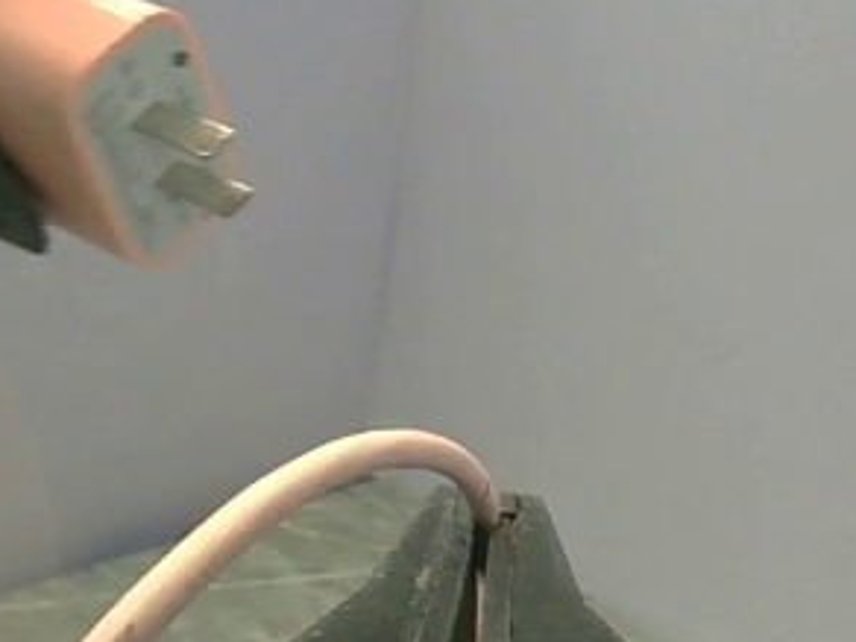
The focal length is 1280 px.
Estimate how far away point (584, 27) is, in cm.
87.0
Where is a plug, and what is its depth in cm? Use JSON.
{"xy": [77, 89], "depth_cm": 18.5}
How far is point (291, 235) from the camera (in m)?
0.947
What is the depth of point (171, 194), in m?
0.204
